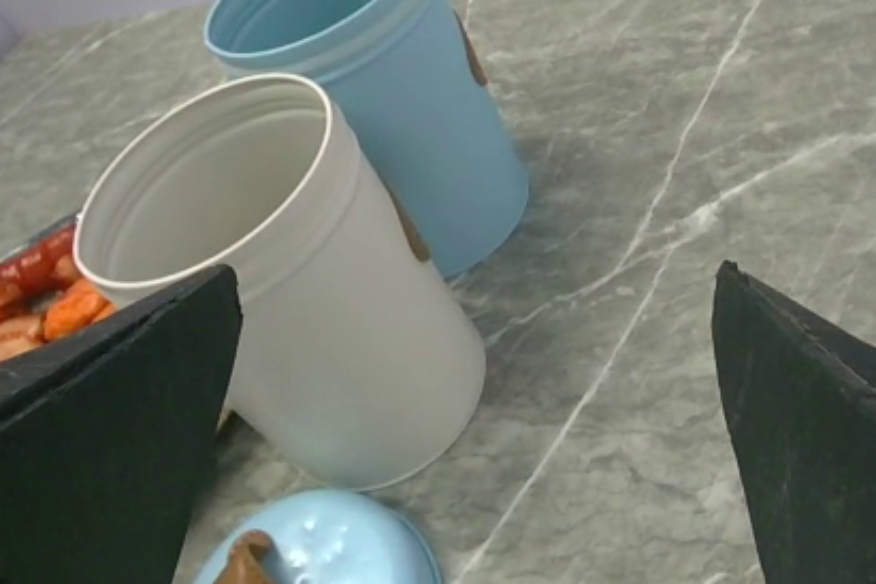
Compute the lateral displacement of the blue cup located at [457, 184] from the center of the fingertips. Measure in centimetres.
left by 1.7 centimetres
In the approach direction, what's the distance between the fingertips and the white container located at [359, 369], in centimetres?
roughly 6.8 centimetres
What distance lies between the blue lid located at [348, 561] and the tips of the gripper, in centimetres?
roughly 21.6 centimetres
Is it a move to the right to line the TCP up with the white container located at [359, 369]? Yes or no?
no
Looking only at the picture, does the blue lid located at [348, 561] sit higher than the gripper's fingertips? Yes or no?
no
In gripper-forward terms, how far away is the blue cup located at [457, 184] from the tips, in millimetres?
roughly 181 millimetres
